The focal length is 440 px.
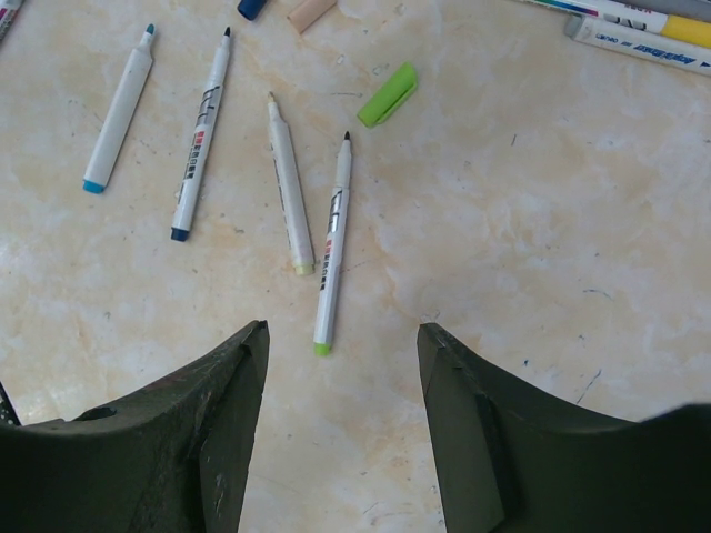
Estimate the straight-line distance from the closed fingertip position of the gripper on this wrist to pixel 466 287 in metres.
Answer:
0.13

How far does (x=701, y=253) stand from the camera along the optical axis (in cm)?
25.1

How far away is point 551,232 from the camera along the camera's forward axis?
25.7 centimetres

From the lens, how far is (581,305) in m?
0.26

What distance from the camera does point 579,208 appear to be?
0.26 metres

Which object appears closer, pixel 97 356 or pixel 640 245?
pixel 640 245

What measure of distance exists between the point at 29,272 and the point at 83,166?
78 millimetres

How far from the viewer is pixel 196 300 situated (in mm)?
272

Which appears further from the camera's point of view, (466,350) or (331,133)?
(331,133)

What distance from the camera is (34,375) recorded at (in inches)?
11.01

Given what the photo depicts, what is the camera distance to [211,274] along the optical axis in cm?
27.1

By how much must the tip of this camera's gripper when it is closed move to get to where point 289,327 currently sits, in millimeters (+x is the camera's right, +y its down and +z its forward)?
(-37, 15, 119)

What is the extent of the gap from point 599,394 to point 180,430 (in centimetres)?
25.7

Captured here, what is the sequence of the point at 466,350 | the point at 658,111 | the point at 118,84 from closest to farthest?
the point at 466,350, the point at 658,111, the point at 118,84

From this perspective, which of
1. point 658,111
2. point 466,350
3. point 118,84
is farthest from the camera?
point 118,84

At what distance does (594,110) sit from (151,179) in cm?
27.4

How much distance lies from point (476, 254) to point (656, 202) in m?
0.11

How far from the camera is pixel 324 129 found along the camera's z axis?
10.49 inches

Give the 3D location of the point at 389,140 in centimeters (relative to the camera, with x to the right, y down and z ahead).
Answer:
(2.1, -7.9, 26.4)

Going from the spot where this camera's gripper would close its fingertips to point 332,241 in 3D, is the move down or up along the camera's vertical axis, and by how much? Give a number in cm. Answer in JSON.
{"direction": "up", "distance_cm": 3.7}

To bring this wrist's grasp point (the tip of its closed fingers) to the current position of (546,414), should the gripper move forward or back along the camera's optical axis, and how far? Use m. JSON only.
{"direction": "back", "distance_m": 0.076}

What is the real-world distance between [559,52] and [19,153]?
346 mm

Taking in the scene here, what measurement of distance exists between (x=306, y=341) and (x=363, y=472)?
0.287ft

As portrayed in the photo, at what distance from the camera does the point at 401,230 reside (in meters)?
0.26

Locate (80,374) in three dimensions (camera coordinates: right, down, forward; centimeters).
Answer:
(-17.7, 6.7, 27.7)

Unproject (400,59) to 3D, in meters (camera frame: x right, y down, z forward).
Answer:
(0.027, -0.128, 0.263)
